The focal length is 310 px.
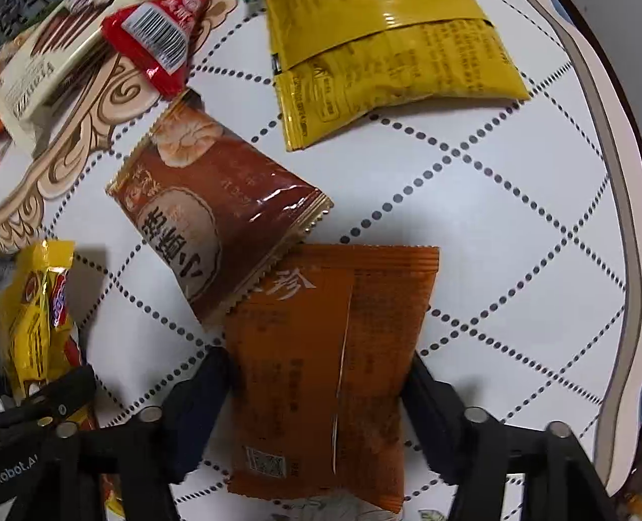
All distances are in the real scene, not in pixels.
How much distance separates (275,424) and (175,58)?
0.534 ft

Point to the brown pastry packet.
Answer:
[214, 213]

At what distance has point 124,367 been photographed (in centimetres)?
12.7

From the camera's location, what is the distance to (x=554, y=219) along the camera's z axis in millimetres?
109

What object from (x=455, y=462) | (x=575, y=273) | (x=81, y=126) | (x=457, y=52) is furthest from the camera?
(x=81, y=126)

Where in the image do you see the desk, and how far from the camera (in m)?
(489,173), 0.112 m

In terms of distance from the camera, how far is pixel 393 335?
0.312 feet

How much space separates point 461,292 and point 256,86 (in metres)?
0.123

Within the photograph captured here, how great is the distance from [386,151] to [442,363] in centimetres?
8.6

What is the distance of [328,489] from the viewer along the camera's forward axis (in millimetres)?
105

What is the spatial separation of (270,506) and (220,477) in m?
0.028

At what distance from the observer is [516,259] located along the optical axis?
110 millimetres

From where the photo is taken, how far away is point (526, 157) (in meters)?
0.110

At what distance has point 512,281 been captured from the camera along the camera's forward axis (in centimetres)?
10.9

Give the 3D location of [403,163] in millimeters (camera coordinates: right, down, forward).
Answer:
(32, -38, 115)

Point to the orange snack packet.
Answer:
(334, 374)

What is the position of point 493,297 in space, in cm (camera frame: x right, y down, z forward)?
(6.9, 1.4, 11.0)

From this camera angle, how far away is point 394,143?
115 mm

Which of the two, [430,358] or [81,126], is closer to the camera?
[430,358]

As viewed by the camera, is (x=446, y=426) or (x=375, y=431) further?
(x=375, y=431)
